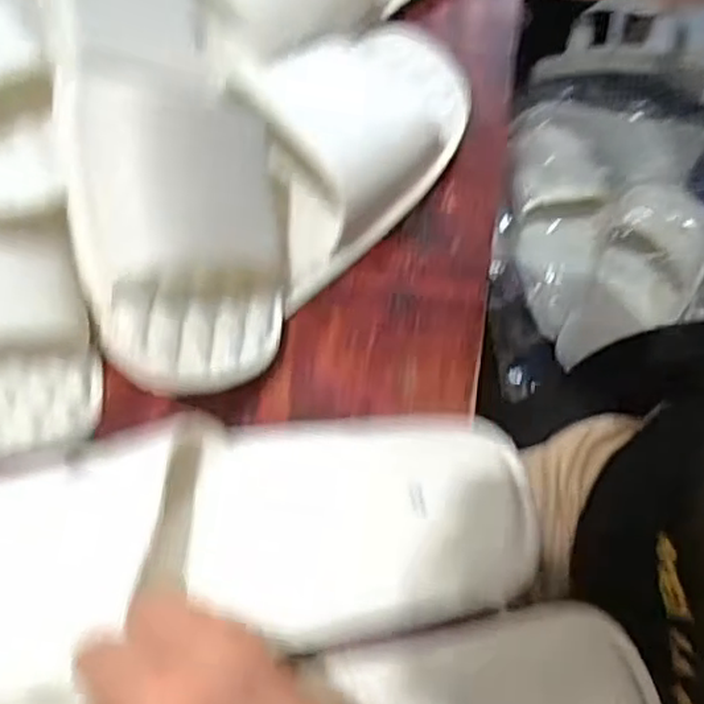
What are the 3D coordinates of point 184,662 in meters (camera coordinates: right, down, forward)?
(-0.045, 0.084, 0.204)

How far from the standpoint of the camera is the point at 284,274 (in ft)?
1.209

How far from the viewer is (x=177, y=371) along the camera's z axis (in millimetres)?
319

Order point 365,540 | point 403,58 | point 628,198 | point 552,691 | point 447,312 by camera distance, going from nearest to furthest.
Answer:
point 552,691, point 365,540, point 447,312, point 403,58, point 628,198

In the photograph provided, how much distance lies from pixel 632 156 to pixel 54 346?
2.307 feet

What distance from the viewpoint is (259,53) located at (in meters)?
0.418

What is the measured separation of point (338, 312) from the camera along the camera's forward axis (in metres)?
0.380

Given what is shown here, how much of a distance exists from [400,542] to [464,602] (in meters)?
0.035

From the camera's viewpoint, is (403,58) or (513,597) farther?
(403,58)

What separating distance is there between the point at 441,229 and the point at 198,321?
14.3cm

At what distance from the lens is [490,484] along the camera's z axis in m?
0.318

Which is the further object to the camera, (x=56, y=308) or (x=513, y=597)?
(x=56, y=308)

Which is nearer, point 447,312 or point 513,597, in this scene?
point 513,597

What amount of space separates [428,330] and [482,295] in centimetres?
3.5

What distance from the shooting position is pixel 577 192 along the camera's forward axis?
78.2cm

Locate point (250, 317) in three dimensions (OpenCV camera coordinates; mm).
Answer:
(-46, -15, 353)

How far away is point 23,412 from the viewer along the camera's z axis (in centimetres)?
35.6

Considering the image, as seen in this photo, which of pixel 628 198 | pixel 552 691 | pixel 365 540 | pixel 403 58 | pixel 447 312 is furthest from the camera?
pixel 628 198

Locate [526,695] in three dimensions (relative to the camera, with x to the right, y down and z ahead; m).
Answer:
(0.066, 0.129, 0.280)

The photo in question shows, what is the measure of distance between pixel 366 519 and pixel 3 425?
0.562 feet

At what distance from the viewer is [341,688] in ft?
0.915

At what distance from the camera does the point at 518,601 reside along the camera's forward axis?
11.49 inches

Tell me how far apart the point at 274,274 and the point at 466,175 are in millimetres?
123
